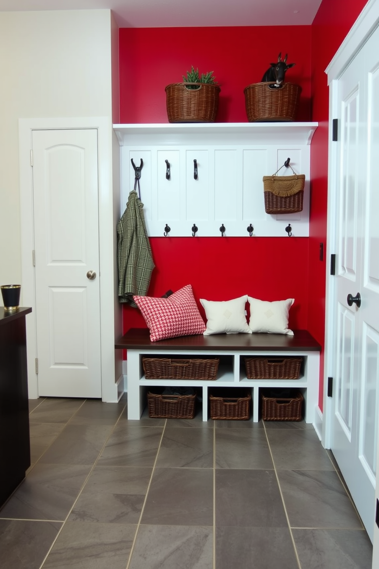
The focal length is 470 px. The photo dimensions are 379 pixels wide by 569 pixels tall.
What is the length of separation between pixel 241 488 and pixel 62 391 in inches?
68.3

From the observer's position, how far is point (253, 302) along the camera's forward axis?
335 centimetres

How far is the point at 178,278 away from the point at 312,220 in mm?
1075

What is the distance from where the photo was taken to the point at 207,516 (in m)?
2.03

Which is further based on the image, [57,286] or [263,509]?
[57,286]

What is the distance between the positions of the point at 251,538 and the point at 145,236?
216cm

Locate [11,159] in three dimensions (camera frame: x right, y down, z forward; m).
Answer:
(-1.29, -0.90, 3.37)

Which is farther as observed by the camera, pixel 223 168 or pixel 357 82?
pixel 223 168

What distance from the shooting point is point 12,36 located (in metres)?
3.25

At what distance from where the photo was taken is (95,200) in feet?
10.9

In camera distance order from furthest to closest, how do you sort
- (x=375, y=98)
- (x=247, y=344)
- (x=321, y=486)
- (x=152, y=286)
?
(x=152, y=286) > (x=247, y=344) > (x=321, y=486) > (x=375, y=98)

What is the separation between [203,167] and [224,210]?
353mm

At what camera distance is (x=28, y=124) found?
10.8 ft

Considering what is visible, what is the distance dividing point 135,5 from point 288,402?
9.26ft

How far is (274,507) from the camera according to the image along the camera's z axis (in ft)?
6.87

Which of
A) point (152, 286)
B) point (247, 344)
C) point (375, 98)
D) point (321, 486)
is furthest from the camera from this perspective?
point (152, 286)

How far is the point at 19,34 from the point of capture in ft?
10.7

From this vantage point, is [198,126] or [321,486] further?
[198,126]

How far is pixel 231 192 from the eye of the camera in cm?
347

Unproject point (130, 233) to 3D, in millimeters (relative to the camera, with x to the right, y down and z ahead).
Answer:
(-427, -366, 3367)

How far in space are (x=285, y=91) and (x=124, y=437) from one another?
7.93 ft

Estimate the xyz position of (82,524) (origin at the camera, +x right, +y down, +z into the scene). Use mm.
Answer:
(-453, 1017, 1977)

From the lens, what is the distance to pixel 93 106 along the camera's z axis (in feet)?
10.7
